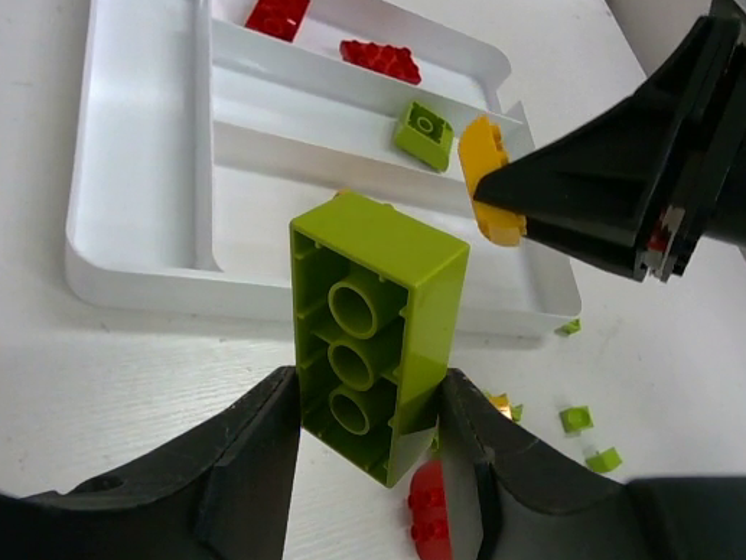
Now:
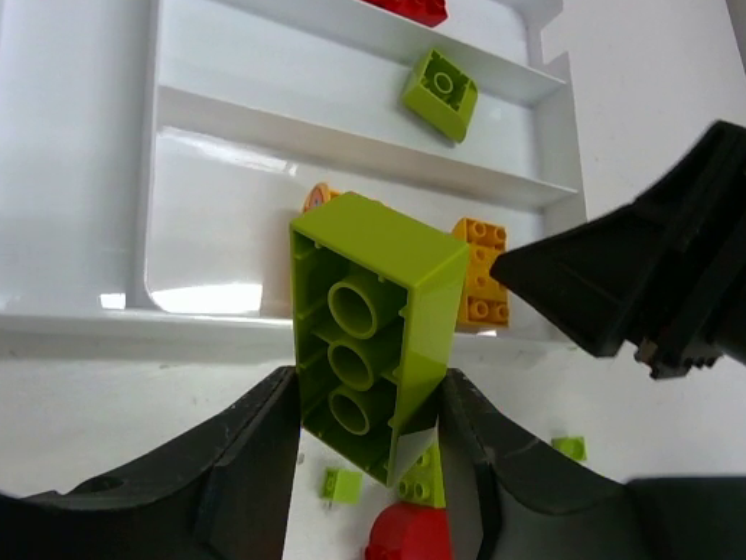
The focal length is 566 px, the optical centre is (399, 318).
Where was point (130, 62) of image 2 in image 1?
[184, 116]
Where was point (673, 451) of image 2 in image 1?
[670, 426]
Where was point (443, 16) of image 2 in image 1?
[418, 79]
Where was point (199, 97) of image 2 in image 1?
[244, 130]
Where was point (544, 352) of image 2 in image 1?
[540, 338]
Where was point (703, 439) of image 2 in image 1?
[696, 417]
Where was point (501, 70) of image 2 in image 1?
[469, 115]
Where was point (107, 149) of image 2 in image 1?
[171, 176]
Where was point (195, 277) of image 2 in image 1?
[245, 271]
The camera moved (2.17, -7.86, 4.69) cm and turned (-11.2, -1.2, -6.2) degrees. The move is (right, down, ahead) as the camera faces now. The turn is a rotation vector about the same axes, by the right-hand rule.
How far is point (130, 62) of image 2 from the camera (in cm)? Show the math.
Match in image 1: (184, 116)
Lens distortion: small
With the camera's turn undone = (184, 116) rotated by (11.2, 1.2, 6.2) degrees = (208, -42)
Parallax in y = -42 - 62 = -104 px
Pixels from centre = -42 - 318 = -360 px
Depth = (focal length * move down - pixels from centre * move ahead) / parallax = (566 * (-7.86) - (-360) * 4.69) / (-104) = (-4448.76 - (-1688.4)) / (-104) = -2760.36 / (-104) = 26.5 cm
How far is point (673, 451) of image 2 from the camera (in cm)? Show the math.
Match in image 1: (670, 426)
Lens distortion: small
With the camera's turn undone = (670, 426) rotated by (11.2, 1.2, 6.2) degrees = (671, 344)
Parallax in y = 344 - 451 = -107 px
Pixels from centre = 344 - 318 = 26 px
Depth = (focal length * move down - pixels from centre * move ahead) / parallax = (566 * (-7.86) - 26 * 4.69) / (-107) = (-4448.76 - 121.94) / (-107) = -4570.7 / (-107) = 42.7 cm
